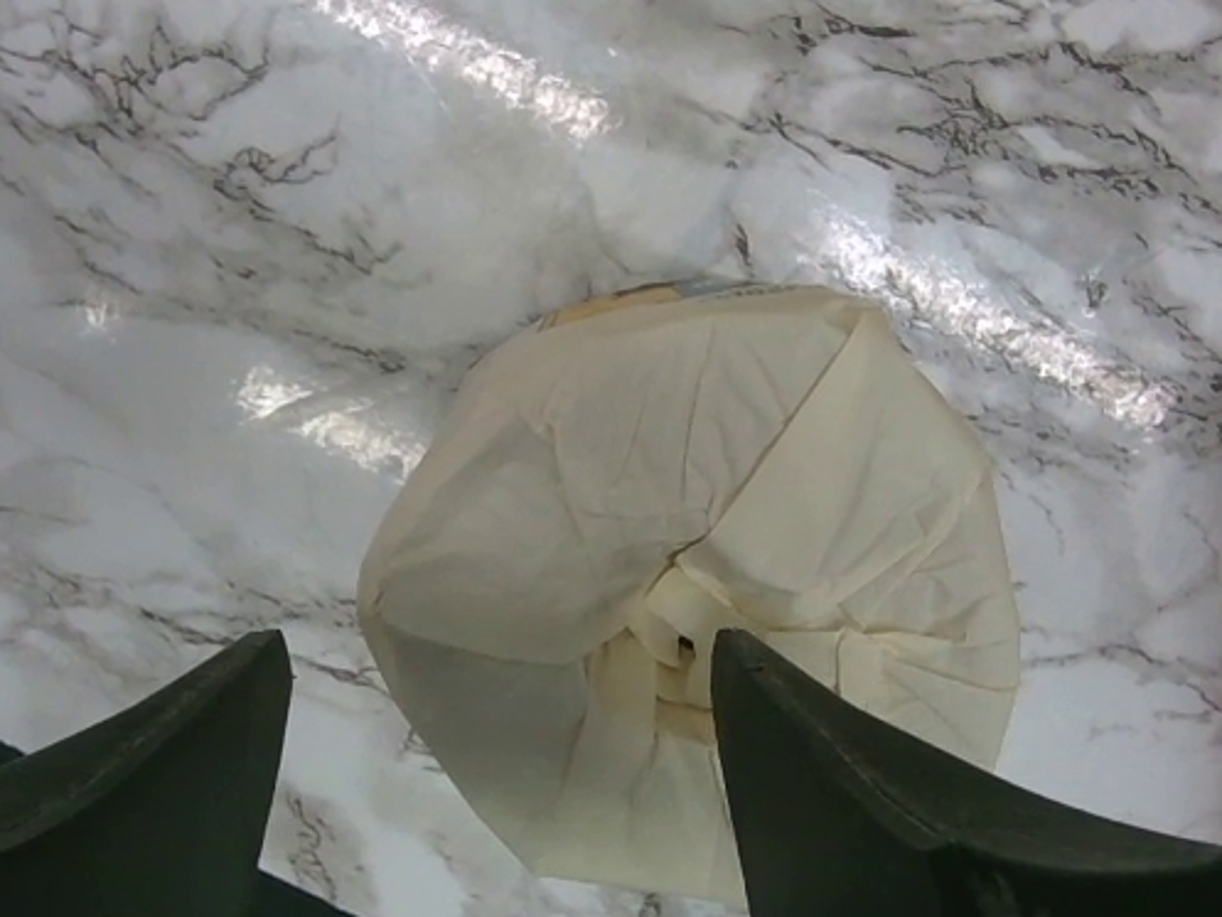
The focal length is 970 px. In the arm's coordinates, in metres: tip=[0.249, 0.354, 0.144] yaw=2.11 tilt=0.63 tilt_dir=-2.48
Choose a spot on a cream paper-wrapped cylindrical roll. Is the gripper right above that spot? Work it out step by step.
Cream paper-wrapped cylindrical roll: at (667, 468)
Going straight down, the gripper lands at: (504, 630)
Error right in the picture ≈ 0.025 m
Error up in the picture ≈ 0.027 m
Picture right, in the arm's axes = (cos(yaw), sin(yaw)) = (cos(2.11), sin(2.11)) = (-0.513, 0.858)
Picture up, in the arm's axes = (-sin(yaw), cos(yaw)) = (-0.858, -0.513)
Move = error right × picture right + error up × picture up = 0.025 × (-0.513, 0.858) + 0.027 × (-0.858, -0.513) = (-0.036, 0.008) m
Target = tip + move = (0.249, 0.354) + (-0.036, 0.008) = (0.213, 0.362) m
Length of the move = √((-0.036)² + 0.008²) = 0.037 m
Lined up (within 0.02 m)? 0.037 ≥ 0.02, so no
